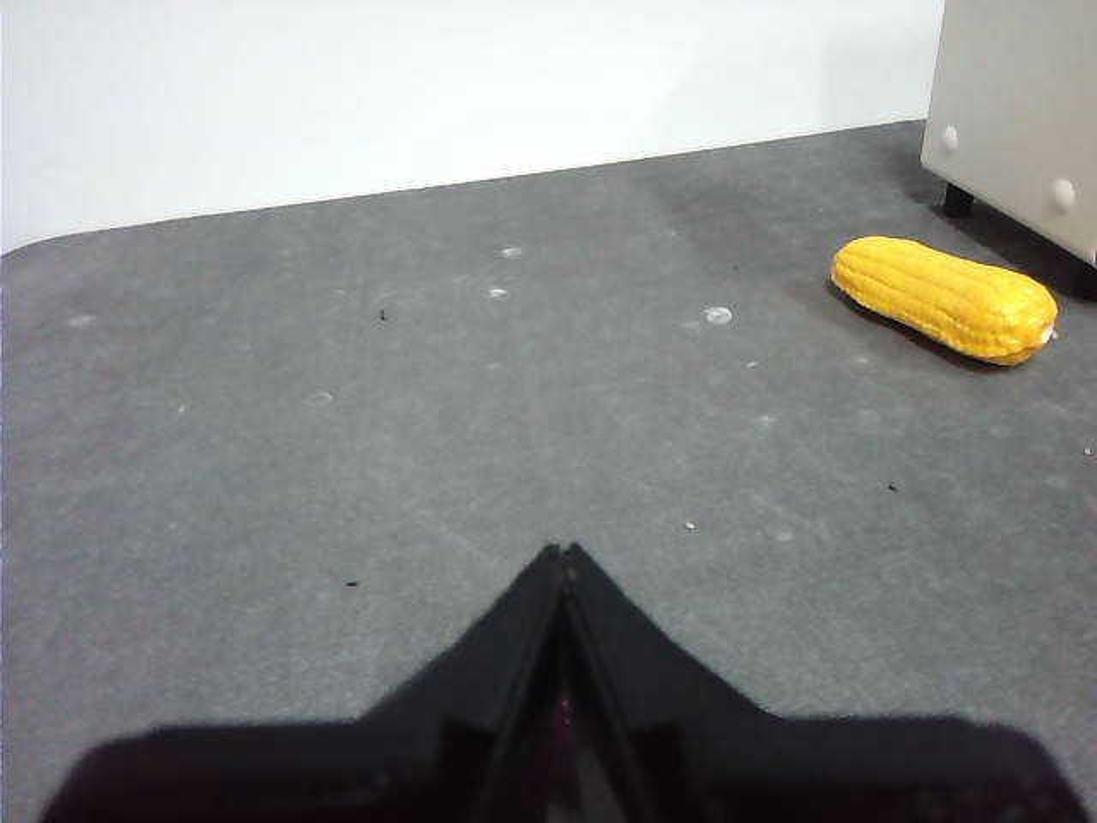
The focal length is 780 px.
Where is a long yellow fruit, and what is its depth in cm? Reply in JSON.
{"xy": [988, 312], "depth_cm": 36.6}
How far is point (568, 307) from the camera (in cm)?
48.8
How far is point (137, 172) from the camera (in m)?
0.684
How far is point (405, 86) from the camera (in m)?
0.682
